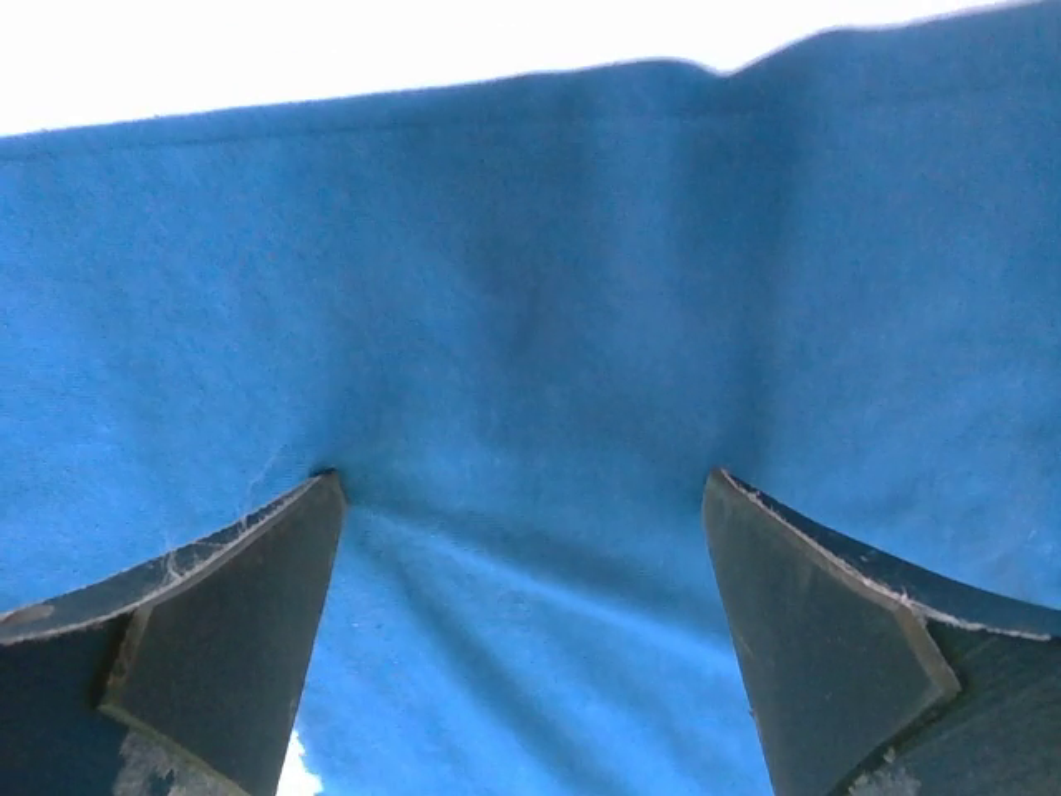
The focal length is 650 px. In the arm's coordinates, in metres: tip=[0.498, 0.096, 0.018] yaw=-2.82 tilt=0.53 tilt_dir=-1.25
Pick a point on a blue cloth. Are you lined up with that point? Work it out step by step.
Blue cloth: at (524, 302)
Where the gripper would land: (519, 490)
Gap right in the image ≈ 0.002 m
Gap up in the image ≈ 0.044 m
Image right, in the arm's axes = (cos(yaw), sin(yaw)) = (cos(-2.82), sin(-2.82)) = (-0.949, -0.316)
Image up, in the arm's axes = (-sin(yaw), cos(yaw)) = (0.316, -0.949)
Move = gap right * image right + gap up * image up = 0.002 * (-0.949, -0.316) + 0.044 * (0.316, -0.949) = (0.012, -0.042) m
New position = tip + move = (0.498, 0.096) + (0.012, -0.042) = (0.510, 0.054) m
Distance to move = sqrt(0.012^2 + (-0.042)^2) = 0.044 m
Lined up (within 0.02 m)? 0.044 >= 0.02, so no
